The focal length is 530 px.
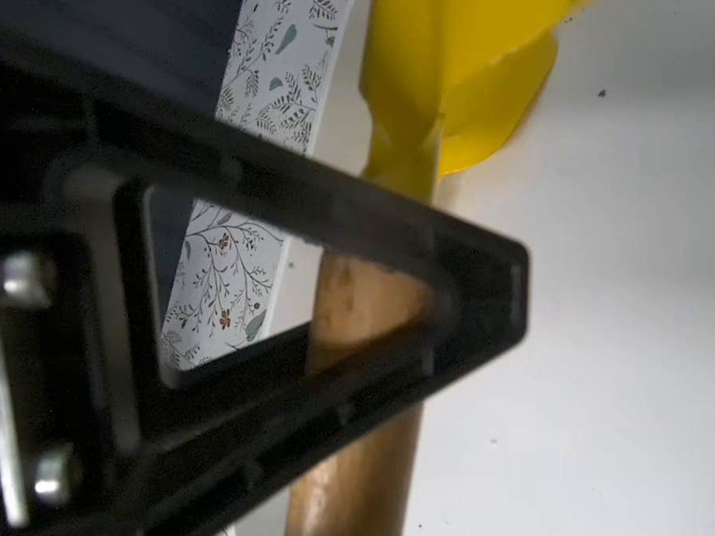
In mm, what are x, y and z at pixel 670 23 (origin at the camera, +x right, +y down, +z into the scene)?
(140, -100, 261)

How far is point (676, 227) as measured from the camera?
236 mm

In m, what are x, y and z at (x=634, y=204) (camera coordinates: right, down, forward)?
(0.123, -0.025, 0.250)

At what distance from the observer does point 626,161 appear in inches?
10.15

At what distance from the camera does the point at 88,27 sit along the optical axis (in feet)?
1.884

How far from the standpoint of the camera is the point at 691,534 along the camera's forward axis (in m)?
0.201

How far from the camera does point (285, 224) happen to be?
2.53 inches

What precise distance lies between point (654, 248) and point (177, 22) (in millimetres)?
578

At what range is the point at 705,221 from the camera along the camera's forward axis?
0.750 ft

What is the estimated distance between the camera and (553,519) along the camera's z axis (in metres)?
0.235

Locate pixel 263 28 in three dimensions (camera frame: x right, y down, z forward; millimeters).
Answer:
(-94, -215, 548)

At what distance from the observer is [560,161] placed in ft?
0.921

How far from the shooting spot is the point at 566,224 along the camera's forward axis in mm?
269

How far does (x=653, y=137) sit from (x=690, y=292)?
0.069m
